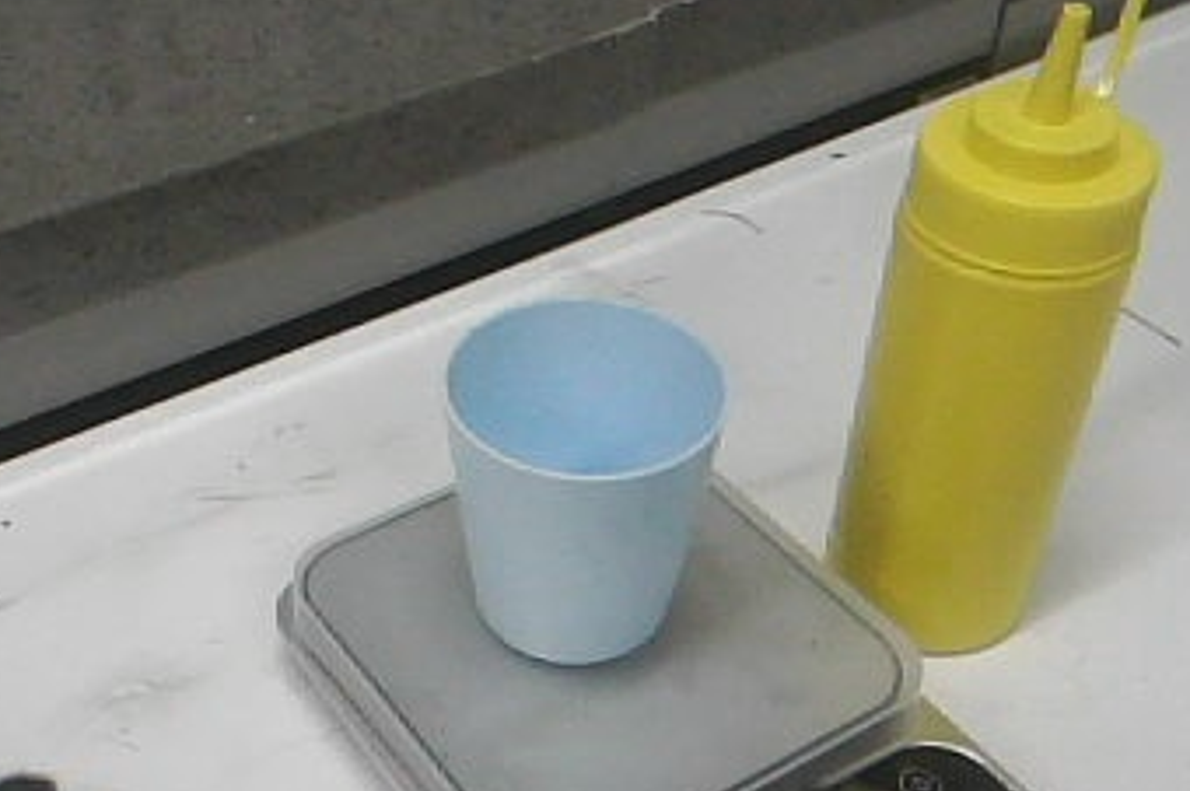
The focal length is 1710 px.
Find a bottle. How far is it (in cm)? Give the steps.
Position in the image: (1034, 183)
Edges: (904, 203), (1133, 268)
Apparent size = √((1133 - 904)² + (268 - 203)²) = 238 px
Real size ≈ 6.0 cm
Distance = focal length × real size / apparent size = 1710 × 6.0 / 238 = 43.1 cm
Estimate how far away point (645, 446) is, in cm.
48.0
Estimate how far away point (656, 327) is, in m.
0.47
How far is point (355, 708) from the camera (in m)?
0.50
